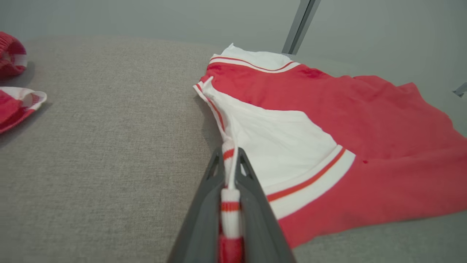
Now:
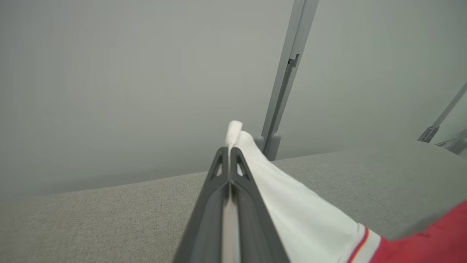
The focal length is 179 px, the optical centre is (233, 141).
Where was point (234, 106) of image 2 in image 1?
[263, 19]
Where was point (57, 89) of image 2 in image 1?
out of view
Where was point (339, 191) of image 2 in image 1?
[325, 67]
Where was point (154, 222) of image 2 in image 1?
[198, 48]
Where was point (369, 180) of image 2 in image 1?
[353, 71]
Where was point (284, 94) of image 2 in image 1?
[311, 16]
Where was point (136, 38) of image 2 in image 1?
out of view
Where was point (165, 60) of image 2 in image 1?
out of view
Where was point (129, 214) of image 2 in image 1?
[184, 43]
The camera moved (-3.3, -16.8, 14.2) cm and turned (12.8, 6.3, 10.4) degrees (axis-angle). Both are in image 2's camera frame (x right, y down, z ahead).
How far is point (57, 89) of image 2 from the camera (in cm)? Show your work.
Same point in image 1: out of view, so can't triangulate
Depth by eye ≈ 35.4 cm
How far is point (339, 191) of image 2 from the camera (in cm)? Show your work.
Same point in image 1: (325, 67)
Lens distortion: small
Corrected for the turn = (325, 67) rotated by (-12.8, -6.3, -10.4) degrees = (287, 101)
Disparity in y = 101 − 191 = -90 px
Pixels from centre = 101 − 141 = -40 px
Depth = (focal length × move down − pixels from centre × move ahead) ÷ disparity = (179 × (-16.8) − (-40) × 14.2) ÷ (-90) = (-3007.2 − (-568)) ÷ (-90) = -2439.2 ÷ (-90) = 27.1 cm
